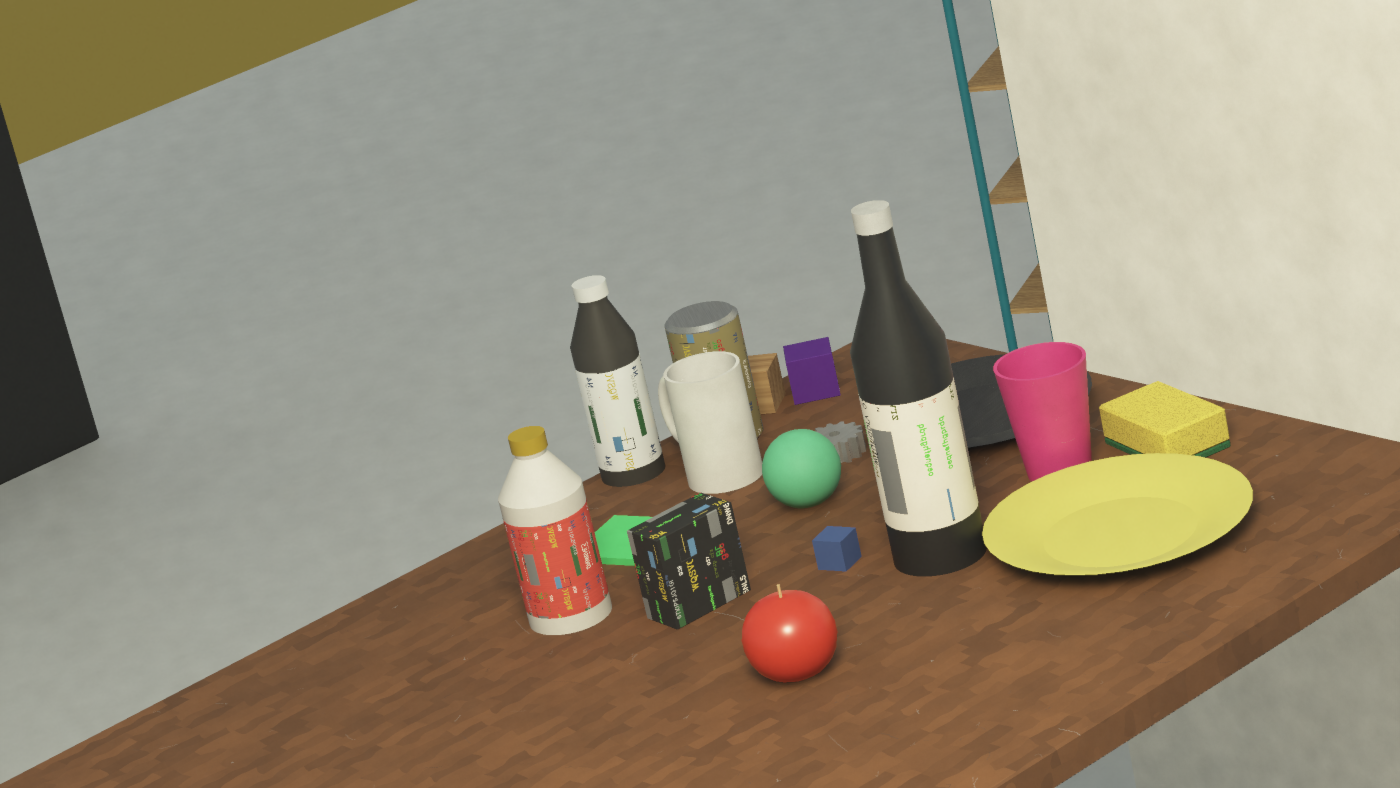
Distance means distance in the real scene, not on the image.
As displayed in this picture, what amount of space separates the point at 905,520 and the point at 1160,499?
8.39 inches

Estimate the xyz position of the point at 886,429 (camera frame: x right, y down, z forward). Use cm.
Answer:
(14.6, 2.8, 276.6)

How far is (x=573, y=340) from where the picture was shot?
3.07m

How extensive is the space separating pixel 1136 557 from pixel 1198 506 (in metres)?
0.09

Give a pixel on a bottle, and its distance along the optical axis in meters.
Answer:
[911,413], 2.754 meters

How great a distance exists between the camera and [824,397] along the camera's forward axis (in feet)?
10.48

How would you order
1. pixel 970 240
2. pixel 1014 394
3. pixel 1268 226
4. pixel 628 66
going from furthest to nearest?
1. pixel 628 66
2. pixel 970 240
3. pixel 1268 226
4. pixel 1014 394

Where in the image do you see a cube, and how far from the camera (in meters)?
(811, 370), 3.183 meters

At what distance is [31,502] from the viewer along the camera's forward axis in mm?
5618

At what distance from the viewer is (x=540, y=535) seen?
2.82 metres

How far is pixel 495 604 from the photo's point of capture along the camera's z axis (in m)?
2.93

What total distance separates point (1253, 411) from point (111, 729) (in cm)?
98.2

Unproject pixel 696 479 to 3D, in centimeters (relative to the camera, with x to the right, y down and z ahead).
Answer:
(-0.3, 7.4, 305.3)

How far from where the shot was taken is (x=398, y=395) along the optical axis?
5.72 meters

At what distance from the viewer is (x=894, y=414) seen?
275.7cm

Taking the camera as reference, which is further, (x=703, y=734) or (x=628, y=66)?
(x=628, y=66)

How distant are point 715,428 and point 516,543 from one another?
266 millimetres

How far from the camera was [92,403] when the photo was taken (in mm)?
5985

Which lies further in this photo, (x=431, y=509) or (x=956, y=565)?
(x=431, y=509)
